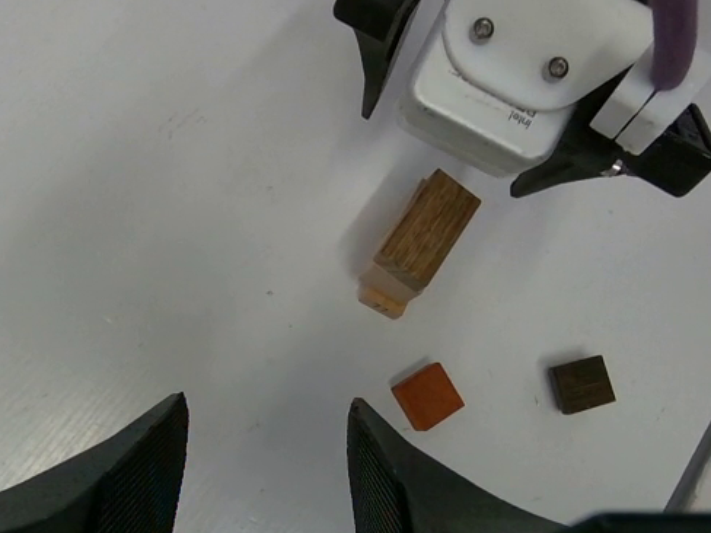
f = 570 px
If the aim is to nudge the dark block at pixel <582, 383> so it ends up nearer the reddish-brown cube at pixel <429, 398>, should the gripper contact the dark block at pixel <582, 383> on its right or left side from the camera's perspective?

right

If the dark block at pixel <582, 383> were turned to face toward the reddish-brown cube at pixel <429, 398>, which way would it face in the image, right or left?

left

